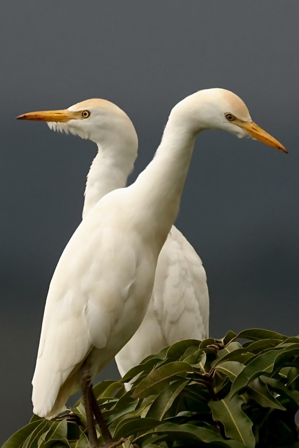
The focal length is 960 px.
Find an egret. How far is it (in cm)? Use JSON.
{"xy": [118, 251], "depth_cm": 94.2}
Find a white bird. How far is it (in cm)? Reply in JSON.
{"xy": [174, 255], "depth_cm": 120.7}
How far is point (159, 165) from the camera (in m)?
0.947
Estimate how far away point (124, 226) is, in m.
0.951
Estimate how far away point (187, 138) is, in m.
0.934
